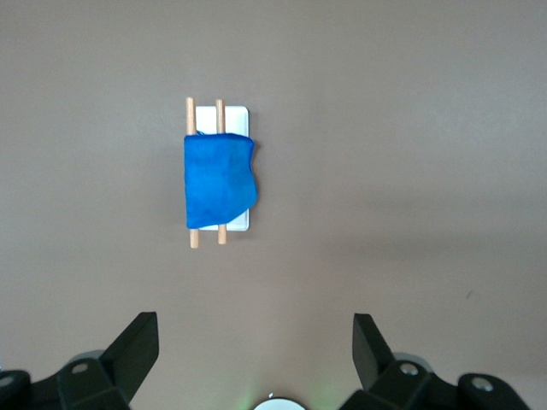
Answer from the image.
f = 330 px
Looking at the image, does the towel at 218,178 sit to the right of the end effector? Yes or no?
No.
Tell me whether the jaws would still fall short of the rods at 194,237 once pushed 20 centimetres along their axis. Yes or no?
Yes.
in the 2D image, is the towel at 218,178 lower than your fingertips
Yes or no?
No.
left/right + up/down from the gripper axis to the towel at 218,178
The in-plane displacement from the gripper axis to the towel at 218,178 amounts to 85 millimetres left and 77 millimetres up.
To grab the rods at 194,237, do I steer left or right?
To reach the rods at 194,237, the hand has to go left.
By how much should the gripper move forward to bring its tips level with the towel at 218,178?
To be level with the towel at 218,178, the gripper must still advance 386 millimetres.
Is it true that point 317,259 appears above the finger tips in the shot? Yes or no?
Yes.
